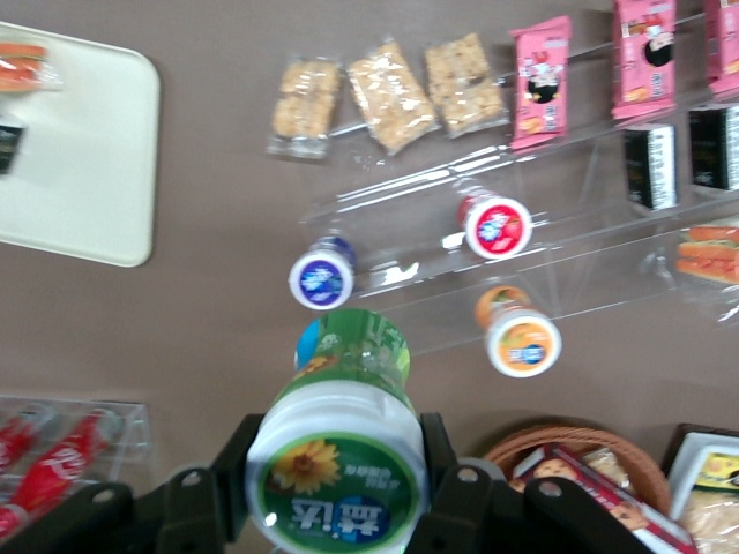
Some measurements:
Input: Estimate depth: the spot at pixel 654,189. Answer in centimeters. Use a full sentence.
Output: The photo places the spot at pixel 654,189 at a depth of 40.4 cm.
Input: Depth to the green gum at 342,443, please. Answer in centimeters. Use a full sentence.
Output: Along the camera's viewing axis, the green gum at 342,443 is 12.1 cm out.
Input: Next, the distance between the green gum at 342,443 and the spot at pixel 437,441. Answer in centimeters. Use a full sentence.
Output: Taking depth into account, the green gum at 342,443 and the spot at pixel 437,441 are 2.7 cm apart.
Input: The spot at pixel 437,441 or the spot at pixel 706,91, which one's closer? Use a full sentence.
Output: Of the two, the spot at pixel 706,91 and the spot at pixel 437,441, the one nearest the camera is the spot at pixel 437,441.
